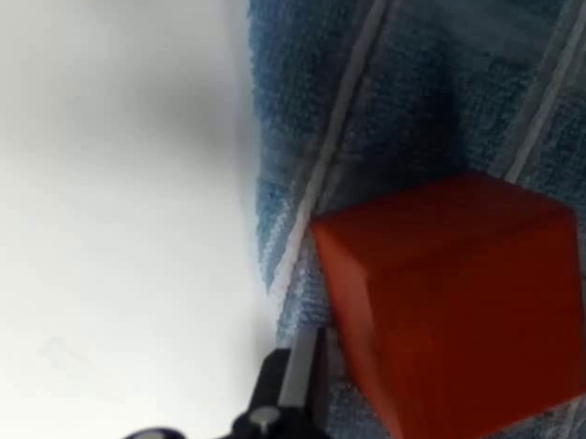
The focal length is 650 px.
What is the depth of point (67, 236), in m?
0.161
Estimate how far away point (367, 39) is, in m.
0.157
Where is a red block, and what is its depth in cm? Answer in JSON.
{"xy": [451, 256], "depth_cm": 13.5}
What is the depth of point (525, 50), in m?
0.175
